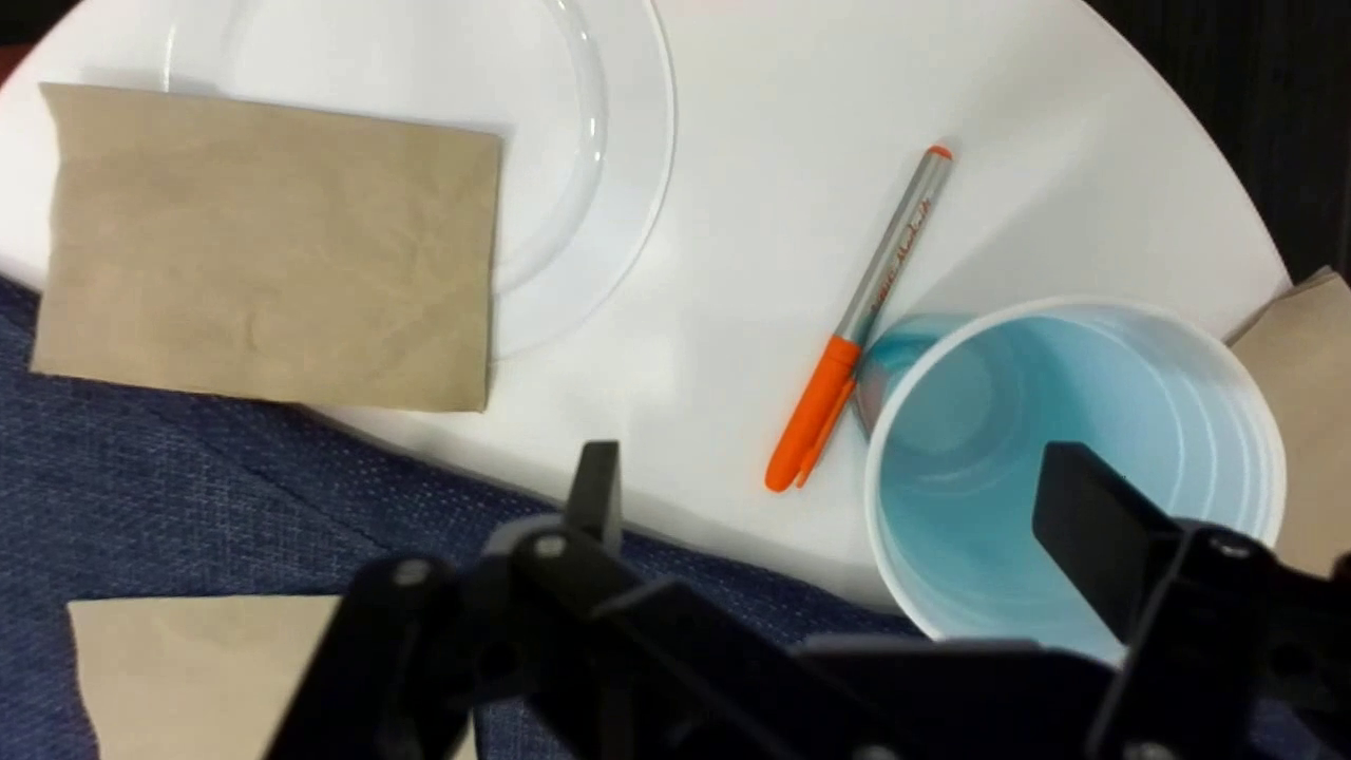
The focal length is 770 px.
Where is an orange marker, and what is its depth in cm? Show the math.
Position in the image: (828, 392)
Endpoints: (778, 491), (948, 151)
Size in pixels = sqrt((948 - 778)**2 + (491 - 151)**2) = 380 px
Physical size ~ 14.1 cm
Depth = focal length * physical size / size in pixels = 770 * 14.1 / 380 = 28.6 cm
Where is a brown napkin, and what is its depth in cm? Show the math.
Position in the image: (274, 230)
Endpoints: (51, 230), (488, 273)
Size in pixels = sqrt((488 - 51)**2 + (273 - 230)**2) = 439 px
Physical size ~ 16.5 cm
Depth = focal length * physical size / size in pixels = 770 * 16.5 / 439 = 28.9 cm
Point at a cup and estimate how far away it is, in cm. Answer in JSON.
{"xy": [1090, 371], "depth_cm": 25.0}
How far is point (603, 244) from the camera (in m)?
0.291
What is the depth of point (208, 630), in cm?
32.2
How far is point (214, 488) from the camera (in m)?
0.314
